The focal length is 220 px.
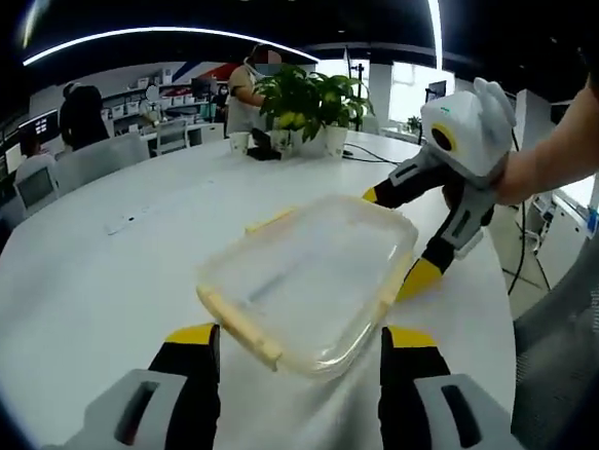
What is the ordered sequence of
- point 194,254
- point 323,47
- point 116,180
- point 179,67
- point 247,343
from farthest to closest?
1. point 323,47
2. point 179,67
3. point 116,180
4. point 194,254
5. point 247,343

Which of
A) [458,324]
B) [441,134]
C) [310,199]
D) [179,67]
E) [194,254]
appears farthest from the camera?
[179,67]

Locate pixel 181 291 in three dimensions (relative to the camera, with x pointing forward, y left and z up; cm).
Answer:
(19.3, 12.2, -6.8)

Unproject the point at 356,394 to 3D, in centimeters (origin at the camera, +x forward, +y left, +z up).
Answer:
(11.7, -4.0, -12.1)

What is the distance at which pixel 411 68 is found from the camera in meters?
4.004

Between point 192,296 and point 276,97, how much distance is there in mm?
624

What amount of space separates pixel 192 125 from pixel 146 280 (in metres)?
3.456

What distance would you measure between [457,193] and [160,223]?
403mm

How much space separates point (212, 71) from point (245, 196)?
635.2cm

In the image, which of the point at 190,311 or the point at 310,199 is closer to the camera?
the point at 190,311

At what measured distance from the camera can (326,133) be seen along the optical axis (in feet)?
2.079

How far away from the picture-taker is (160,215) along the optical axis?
32.8cm

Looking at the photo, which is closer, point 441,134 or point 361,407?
point 361,407

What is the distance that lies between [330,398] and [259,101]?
4.837ft

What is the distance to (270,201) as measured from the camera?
1.258ft

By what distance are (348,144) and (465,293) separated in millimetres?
923

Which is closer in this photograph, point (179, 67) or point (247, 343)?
point (247, 343)

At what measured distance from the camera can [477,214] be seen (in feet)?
0.444

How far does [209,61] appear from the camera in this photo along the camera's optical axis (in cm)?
431.8

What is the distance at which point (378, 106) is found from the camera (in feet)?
15.931

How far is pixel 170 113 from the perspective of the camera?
3986 mm

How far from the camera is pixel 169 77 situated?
381.2 centimetres

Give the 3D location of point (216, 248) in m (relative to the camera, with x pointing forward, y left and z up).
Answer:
(0.259, 0.105, -0.029)
